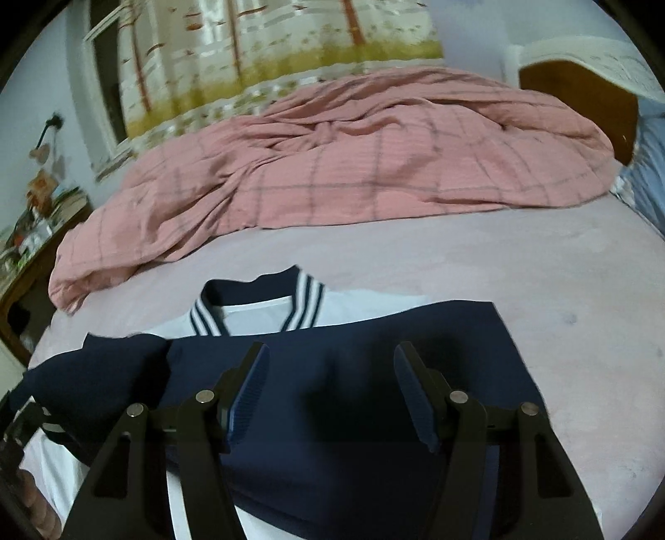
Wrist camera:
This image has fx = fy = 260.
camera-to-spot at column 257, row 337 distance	26.2 cm
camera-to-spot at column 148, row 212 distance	41.7 cm
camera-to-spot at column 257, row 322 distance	29.2 cm
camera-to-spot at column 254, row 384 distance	9.2 cm
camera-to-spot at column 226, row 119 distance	57.0 cm
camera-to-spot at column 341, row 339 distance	23.1 cm
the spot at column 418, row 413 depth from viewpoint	7.8 cm
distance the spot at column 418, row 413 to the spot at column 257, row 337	21.5 cm
